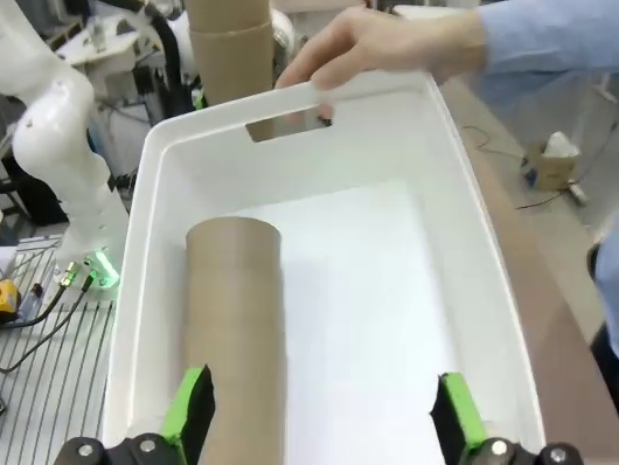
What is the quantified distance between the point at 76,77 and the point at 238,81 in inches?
15.66

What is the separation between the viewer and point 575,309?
4.810ft

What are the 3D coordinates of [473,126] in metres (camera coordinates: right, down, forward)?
(1.109, -0.717, 2.616)

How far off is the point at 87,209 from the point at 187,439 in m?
0.67

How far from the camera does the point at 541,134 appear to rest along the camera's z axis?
2.54 m

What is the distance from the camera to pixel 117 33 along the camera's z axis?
7.048ft

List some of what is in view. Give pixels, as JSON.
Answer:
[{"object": "basket", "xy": [471, 186]}]

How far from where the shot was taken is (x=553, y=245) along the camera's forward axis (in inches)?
67.73

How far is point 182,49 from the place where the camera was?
58.2cm

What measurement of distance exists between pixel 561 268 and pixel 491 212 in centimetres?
126.6

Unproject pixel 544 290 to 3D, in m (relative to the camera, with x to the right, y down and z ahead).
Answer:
(0.345, 0.081, 0.541)

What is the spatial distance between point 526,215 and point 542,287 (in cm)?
154.1

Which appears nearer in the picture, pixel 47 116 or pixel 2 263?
pixel 47 116

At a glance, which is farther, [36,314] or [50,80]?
[36,314]

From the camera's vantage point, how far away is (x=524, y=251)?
597mm

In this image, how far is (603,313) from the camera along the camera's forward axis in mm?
1430

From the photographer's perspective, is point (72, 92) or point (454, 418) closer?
point (454, 418)

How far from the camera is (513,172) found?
219.3cm
